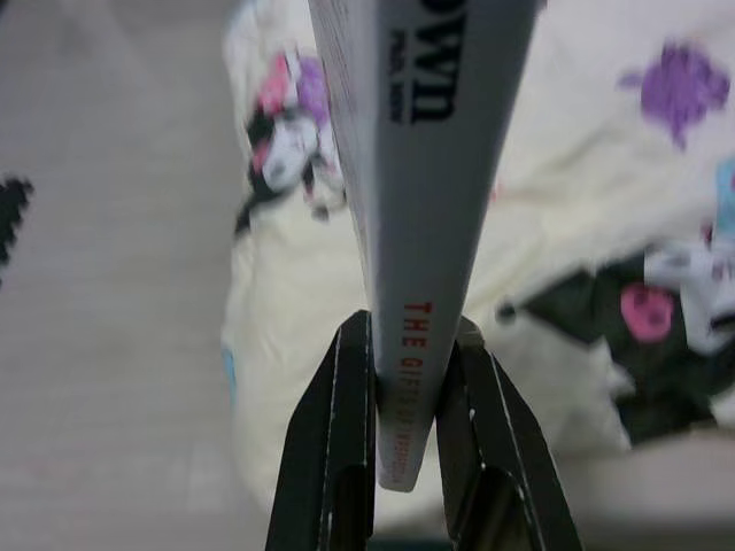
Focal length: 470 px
Between the spot at pixel column 257, row 220 and the grey-spined book located at column 428, row 173, the distance is 44 cm.
The camera is separated from the grey-spined book located at column 428, row 173 by 5 cm.
Of the spot at pixel column 552, row 191 and the spot at pixel column 485, row 450, the more distant from the viewpoint is the spot at pixel column 552, row 191.
The estimated distance from the spot at pixel column 552, row 191 to the spot at pixel column 525, row 496 is 40 cm.
From where the picture was taken, the spot at pixel column 257, row 220 is about 48 cm away.
The spot at pixel column 347, row 419 lies at roughly 7 cm from the camera.
Given the spot at pixel column 330, row 282 and the spot at pixel column 525, row 496, the farther one from the lens is the spot at pixel column 330, row 282.
